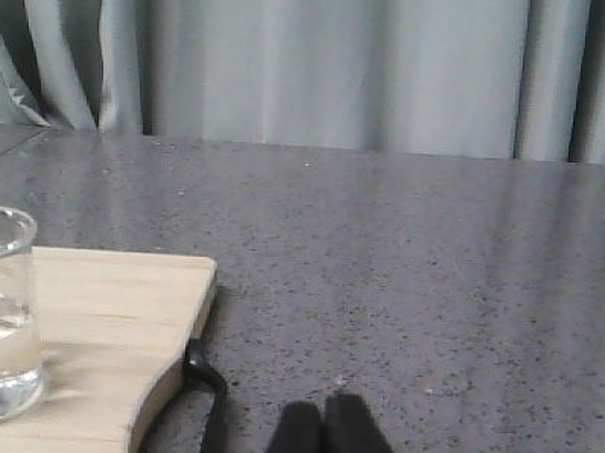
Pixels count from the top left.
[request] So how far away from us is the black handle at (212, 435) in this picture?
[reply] 25.3 cm
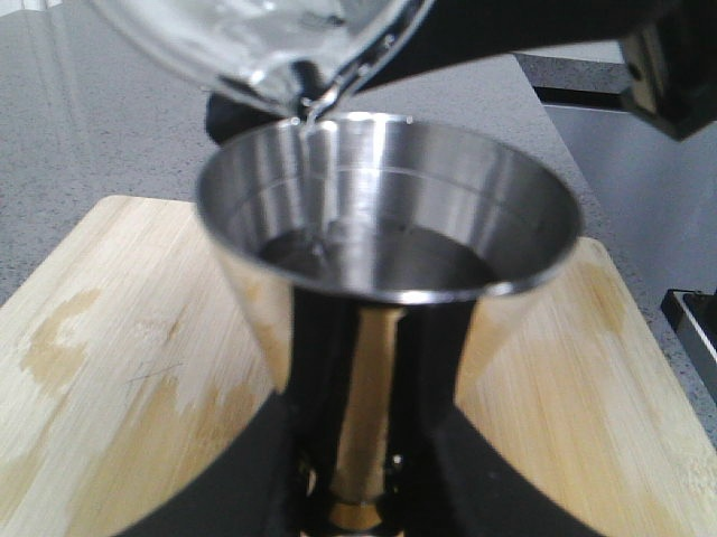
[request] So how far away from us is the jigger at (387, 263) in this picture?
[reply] 9.4 cm
